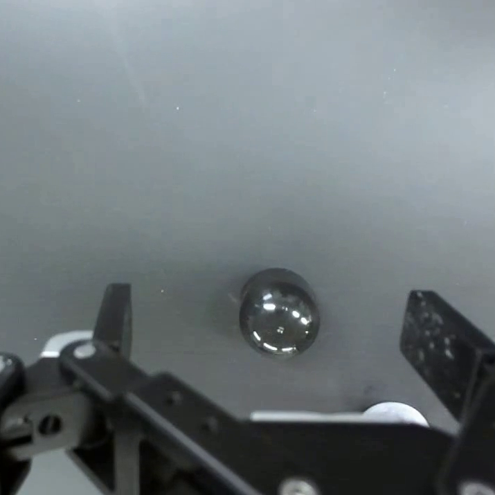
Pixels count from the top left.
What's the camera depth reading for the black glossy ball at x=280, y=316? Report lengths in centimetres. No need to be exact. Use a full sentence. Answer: The depth at the black glossy ball at x=280, y=316 is 32 cm.
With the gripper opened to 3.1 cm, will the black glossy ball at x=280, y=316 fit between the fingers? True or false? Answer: false
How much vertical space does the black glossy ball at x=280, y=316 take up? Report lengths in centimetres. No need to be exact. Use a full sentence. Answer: The black glossy ball at x=280, y=316 rises 5 cm from the tabletop.
